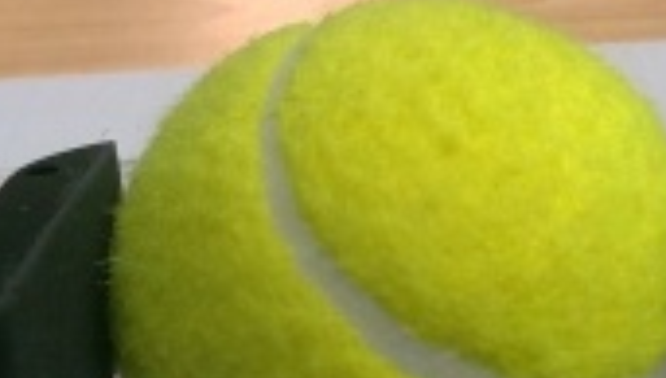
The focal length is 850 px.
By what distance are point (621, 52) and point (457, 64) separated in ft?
0.957

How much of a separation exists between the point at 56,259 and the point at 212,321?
0.073 ft

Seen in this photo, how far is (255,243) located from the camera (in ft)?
0.219

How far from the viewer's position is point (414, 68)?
0.234ft

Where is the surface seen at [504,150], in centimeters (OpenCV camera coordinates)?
(1.4, -0.3, 6.7)

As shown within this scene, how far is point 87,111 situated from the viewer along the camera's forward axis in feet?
0.944

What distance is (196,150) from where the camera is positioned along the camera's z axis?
7.3cm

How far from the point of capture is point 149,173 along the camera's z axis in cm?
7.8

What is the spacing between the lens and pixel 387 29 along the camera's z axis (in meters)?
0.076

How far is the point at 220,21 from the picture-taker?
0.361 metres

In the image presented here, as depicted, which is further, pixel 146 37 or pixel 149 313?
pixel 146 37

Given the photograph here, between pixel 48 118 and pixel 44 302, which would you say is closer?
pixel 44 302

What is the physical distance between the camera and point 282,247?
6.6 cm

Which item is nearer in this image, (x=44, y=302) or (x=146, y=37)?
(x=44, y=302)

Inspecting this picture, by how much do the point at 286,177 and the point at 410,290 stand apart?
0.045 feet

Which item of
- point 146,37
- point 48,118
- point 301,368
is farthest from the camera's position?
point 146,37

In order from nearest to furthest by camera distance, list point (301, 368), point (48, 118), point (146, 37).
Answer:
point (301, 368)
point (48, 118)
point (146, 37)

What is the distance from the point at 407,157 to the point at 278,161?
10 mm

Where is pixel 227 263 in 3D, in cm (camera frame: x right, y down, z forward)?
(-0.8, 0.6, 6.8)

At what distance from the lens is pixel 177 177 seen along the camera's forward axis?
2.91 inches

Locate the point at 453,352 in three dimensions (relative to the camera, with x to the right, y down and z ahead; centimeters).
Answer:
(0.9, 1.2, 6.3)

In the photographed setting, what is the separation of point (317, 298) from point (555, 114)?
0.025 metres
